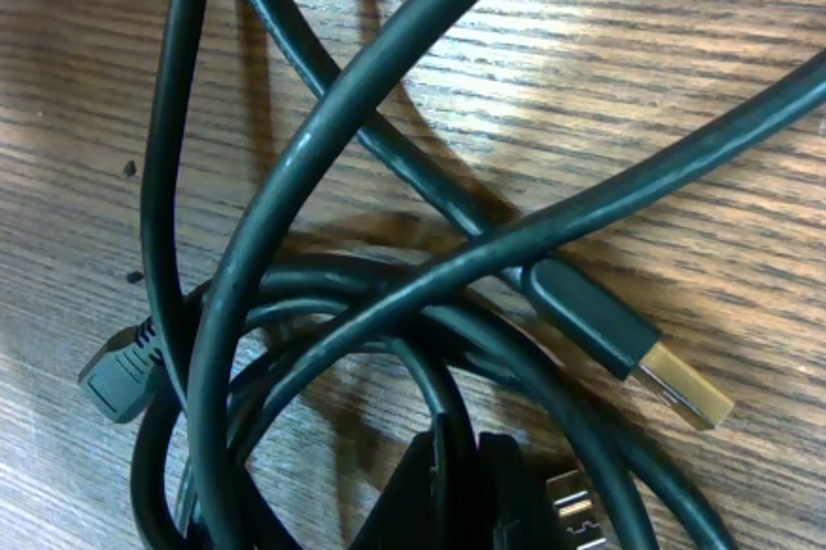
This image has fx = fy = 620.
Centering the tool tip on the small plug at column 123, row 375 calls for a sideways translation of seven centimetres to the left.
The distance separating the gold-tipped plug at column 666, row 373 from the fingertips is three centimetres.
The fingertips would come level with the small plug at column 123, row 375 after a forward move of three centimetres.
